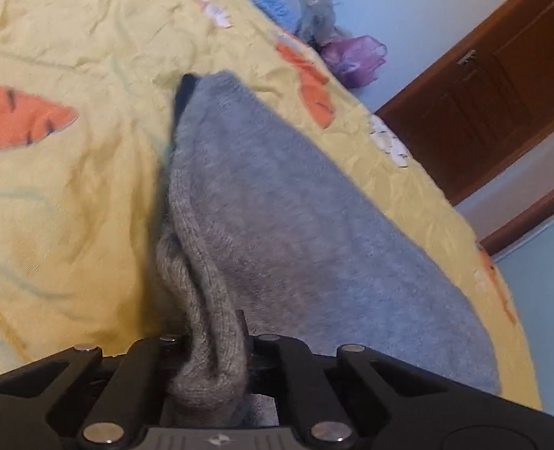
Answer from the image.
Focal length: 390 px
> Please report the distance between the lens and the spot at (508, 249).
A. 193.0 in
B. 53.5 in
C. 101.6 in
B
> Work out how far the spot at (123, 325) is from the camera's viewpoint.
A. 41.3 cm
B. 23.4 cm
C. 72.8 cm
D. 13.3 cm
D
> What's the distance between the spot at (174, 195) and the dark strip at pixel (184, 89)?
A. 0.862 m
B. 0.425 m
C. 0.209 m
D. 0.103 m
D
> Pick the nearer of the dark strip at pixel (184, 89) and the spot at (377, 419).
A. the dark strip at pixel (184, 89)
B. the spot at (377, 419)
B
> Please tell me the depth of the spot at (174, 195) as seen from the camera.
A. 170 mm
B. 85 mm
A
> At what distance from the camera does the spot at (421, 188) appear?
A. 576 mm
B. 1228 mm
A
